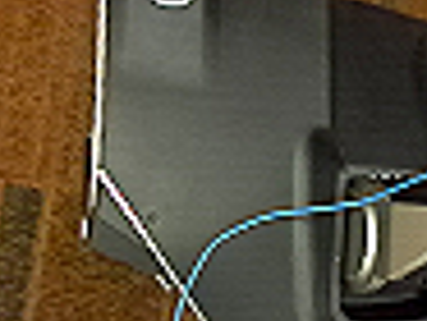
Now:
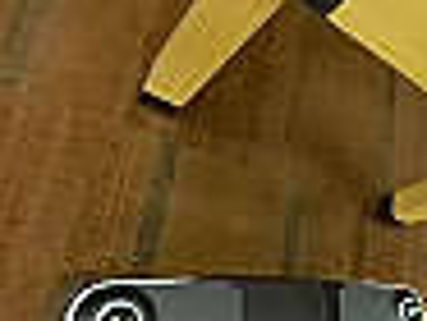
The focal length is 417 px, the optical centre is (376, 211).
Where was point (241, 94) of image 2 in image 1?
out of view
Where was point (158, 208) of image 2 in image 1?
out of view
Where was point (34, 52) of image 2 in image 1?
out of view
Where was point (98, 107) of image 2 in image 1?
out of view
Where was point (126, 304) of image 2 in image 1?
out of view
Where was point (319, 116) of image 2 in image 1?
out of view
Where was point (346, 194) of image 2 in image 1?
out of view
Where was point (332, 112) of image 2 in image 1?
out of view
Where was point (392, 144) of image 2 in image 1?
out of view
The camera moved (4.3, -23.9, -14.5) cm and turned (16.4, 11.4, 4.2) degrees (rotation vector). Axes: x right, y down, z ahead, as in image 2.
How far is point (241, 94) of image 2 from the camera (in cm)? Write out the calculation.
Match in image 1: out of view, so can't triangulate
Estimated depth ≈ 104.8 cm
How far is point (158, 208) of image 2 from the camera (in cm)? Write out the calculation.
Match in image 1: out of view, so can't triangulate
Estimated depth ≈ 87.0 cm
